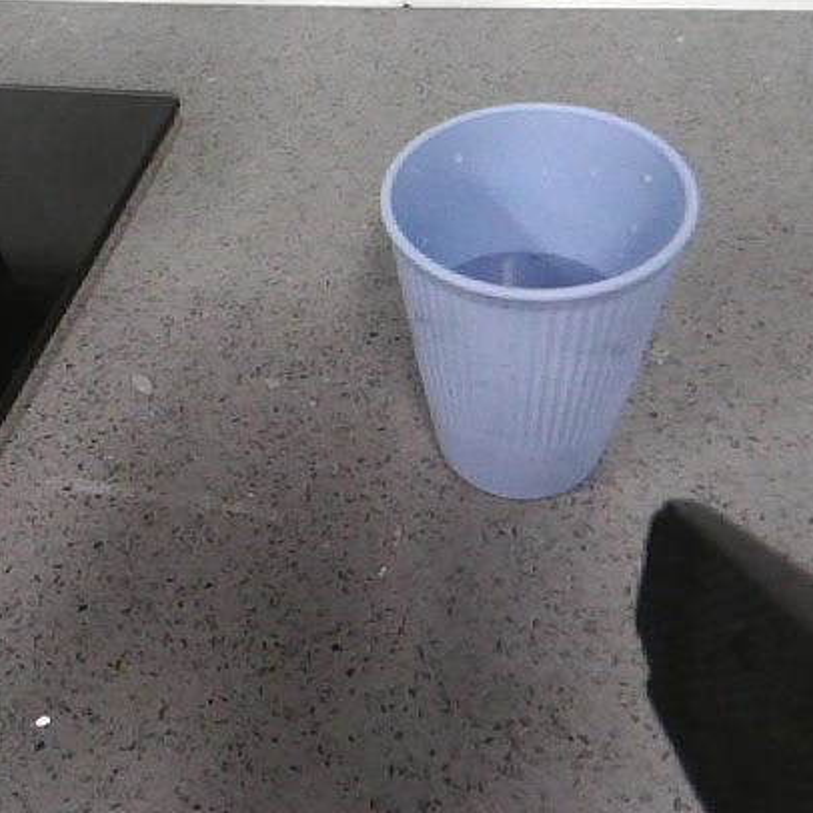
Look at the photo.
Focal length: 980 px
1. Sideways adjustment for the pale blue ribbed cup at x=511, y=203? Reply in plain English.
It comes to 6 centimeters right.
2. tcp to the pale blue ribbed cup along the approach axis, how far
Reply in plain English.
19 centimeters more.
